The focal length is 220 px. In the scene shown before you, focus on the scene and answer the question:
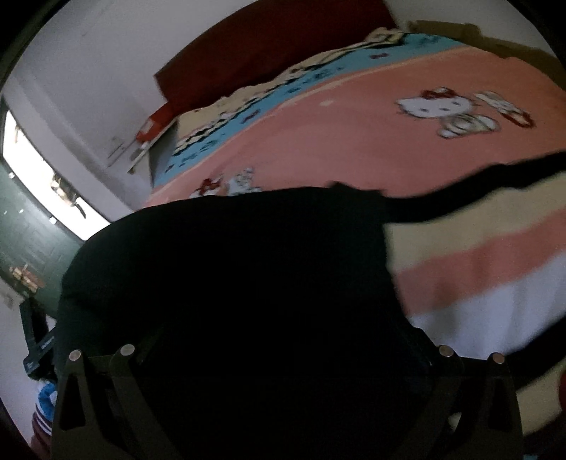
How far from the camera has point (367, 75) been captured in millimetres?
460

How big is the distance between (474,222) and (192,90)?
1.45 meters

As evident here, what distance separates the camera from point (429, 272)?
144 millimetres

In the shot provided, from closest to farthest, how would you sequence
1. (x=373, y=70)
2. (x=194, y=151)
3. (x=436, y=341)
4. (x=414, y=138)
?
(x=436, y=341)
(x=414, y=138)
(x=373, y=70)
(x=194, y=151)

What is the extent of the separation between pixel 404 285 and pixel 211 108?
4.253 ft

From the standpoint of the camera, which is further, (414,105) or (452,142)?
(414,105)

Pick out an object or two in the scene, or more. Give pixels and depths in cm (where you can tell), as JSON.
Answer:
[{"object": "bright doorway", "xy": [32, 170]}, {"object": "pink cartoon-cat panel", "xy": [389, 141], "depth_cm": 26.4}]

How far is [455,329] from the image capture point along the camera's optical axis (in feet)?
0.36

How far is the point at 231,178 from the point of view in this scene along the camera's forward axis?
431 millimetres

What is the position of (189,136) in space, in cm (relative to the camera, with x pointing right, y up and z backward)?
(-53.9, 57.2, -100.5)

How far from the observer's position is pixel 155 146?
1.05 m

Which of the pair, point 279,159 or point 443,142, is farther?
point 279,159

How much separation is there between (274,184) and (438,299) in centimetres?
27.7

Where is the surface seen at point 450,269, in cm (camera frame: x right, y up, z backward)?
(12.6, -2.2, -13.5)

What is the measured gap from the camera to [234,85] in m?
0.99

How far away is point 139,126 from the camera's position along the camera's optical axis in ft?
3.61

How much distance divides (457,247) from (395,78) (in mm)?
500

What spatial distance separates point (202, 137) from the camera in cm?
88.9
